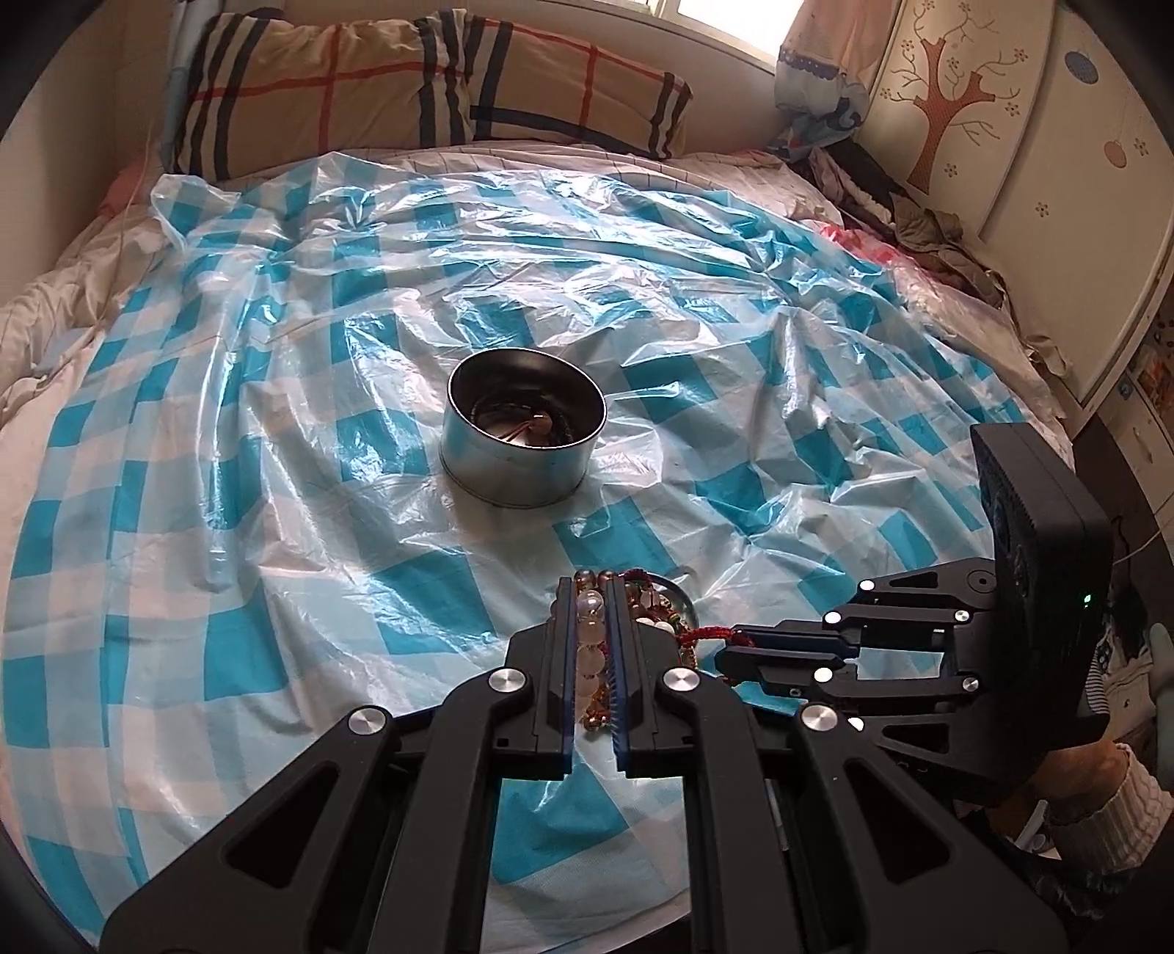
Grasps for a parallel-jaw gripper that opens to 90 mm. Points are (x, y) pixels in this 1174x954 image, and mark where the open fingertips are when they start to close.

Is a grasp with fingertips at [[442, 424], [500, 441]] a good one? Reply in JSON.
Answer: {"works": false, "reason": "slips"}

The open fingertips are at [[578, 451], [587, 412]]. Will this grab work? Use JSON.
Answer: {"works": false, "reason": "too_narrow"}

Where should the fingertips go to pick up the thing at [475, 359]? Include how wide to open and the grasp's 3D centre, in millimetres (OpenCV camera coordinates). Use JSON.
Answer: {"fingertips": [[431, 405], [487, 415]], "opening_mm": 37, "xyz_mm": [-78, -43, 277]}

